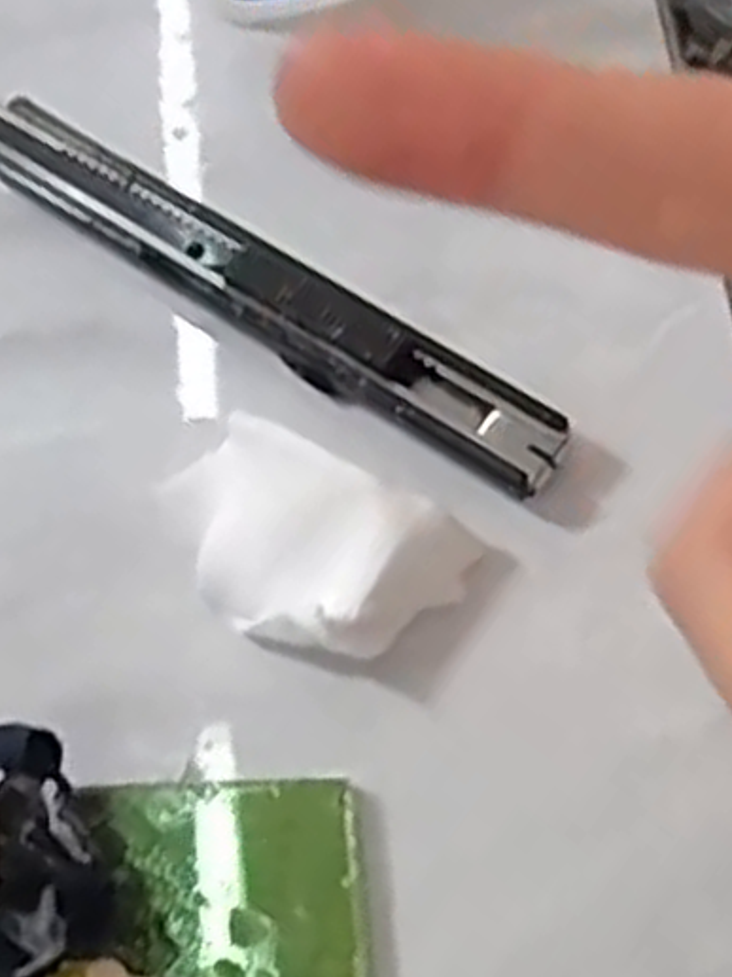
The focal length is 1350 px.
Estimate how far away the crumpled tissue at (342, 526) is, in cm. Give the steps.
Edge pixels: (186, 468), (460, 603)
True size ≈ 4.8 cm
Apparent size = √((460 − 186)² + (603 − 468)²) = 305 px
Depth = focal length × true size ÷ apparent size = 1350 × 4.8 ÷ 305 = 21.2 cm
